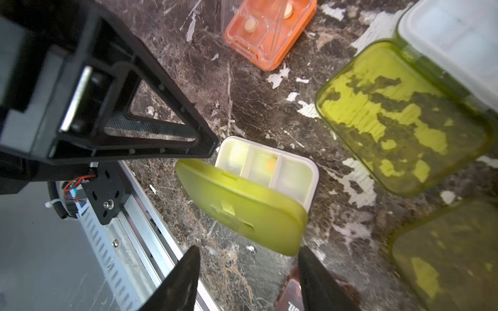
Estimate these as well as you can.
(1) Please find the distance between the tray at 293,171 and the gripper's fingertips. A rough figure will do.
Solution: 3 inches
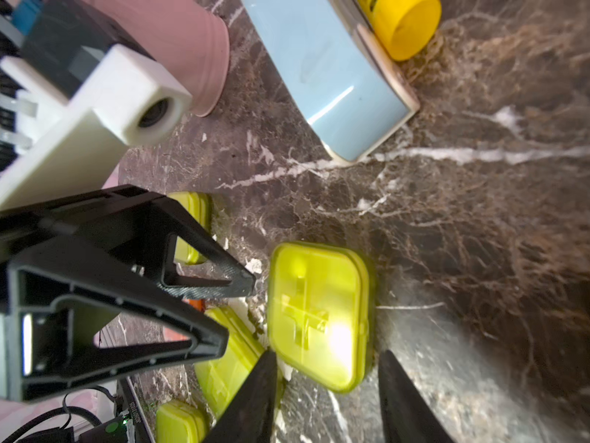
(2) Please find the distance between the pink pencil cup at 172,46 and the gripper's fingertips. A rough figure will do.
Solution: 10 inches
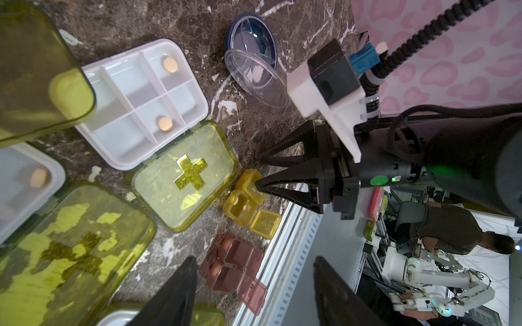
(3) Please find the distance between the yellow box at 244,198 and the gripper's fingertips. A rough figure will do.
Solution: 5 inches
